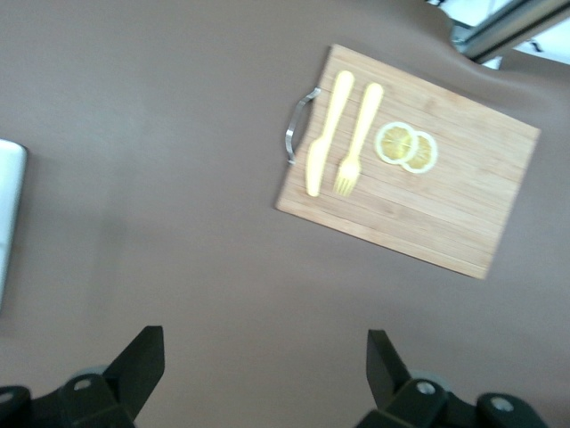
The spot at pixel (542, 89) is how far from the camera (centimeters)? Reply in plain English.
In this image, the depth of the spot at pixel (542, 89) is roughly 51.0cm.
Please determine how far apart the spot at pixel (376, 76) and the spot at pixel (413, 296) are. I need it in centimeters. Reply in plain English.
The actual distance between the spot at pixel (376, 76) and the spot at pixel (413, 296) is close to 32.2cm.
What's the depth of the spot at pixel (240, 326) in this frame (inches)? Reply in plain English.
The camera is separated from the spot at pixel (240, 326) by 19.4in.
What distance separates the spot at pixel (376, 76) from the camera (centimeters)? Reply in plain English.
From the lens, the spot at pixel (376, 76) is about 47.1cm away.
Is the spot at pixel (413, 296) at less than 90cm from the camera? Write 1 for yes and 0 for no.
1
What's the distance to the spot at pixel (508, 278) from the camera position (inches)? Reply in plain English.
The range from the camera to the spot at pixel (508, 278) is 20.8in.
